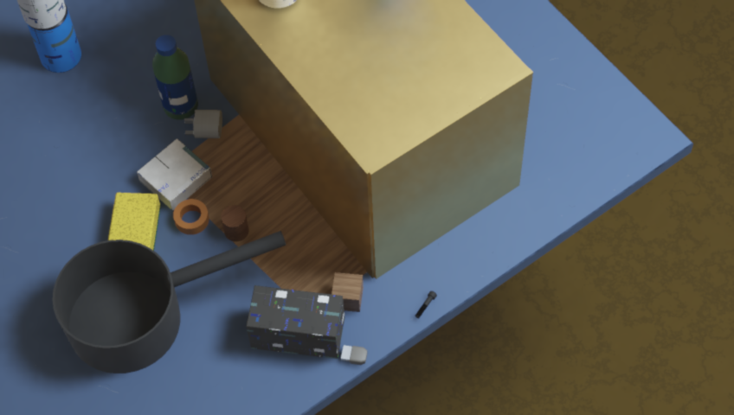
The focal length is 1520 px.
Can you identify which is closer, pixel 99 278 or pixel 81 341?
pixel 81 341

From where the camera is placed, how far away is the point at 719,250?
3.22 meters

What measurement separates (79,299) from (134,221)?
0.14 m

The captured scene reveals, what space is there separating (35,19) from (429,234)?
0.68m

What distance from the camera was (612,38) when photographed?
3495 millimetres

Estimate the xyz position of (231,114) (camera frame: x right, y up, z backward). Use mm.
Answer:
(-213, 146, -2390)

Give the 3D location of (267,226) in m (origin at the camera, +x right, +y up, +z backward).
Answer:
(-0.149, -0.029, -2.288)

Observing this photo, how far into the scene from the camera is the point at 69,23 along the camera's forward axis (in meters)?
2.37

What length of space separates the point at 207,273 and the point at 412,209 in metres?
0.30

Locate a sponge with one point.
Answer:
(135, 218)

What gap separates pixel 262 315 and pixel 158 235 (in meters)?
0.25

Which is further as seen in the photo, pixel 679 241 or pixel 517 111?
pixel 679 241

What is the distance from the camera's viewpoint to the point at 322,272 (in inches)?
88.49

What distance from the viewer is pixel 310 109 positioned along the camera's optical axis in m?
2.04

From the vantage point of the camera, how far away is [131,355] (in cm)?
212.8

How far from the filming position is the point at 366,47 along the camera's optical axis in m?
2.08

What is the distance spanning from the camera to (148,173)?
7.567 ft

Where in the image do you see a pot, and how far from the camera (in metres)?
(131, 300), 2.229 metres

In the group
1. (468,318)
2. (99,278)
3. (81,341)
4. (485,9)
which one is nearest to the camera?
(81,341)
